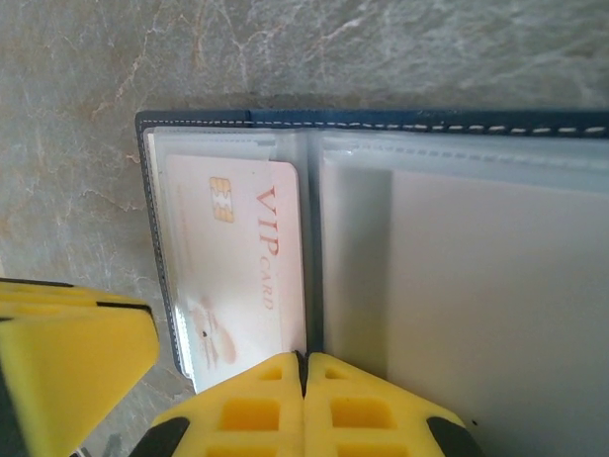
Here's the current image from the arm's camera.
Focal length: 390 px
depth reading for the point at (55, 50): 7.1 inches
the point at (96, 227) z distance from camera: 7.8 inches
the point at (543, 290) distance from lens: 2.4 inches
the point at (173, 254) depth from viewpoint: 5.0 inches
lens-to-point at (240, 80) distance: 3.9 inches
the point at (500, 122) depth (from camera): 2.4 inches
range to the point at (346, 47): 3.0 inches
